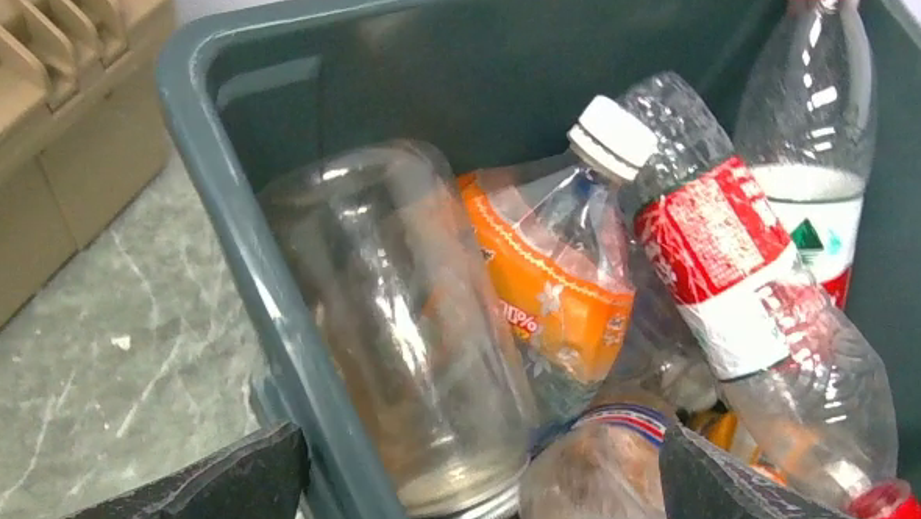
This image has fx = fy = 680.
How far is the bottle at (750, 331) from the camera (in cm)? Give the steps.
True size ≈ 5.3 cm
Endpoints: (709, 360), (817, 285)
Apparent size = √((817 − 709)² + (360 − 285)²) = 131 px
Depth = focal length × true size ÷ apparent size = 680 × 5.3 ÷ 131 = 27.5 cm
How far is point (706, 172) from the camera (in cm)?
27.0
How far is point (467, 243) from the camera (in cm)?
23.1
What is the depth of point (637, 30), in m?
0.265
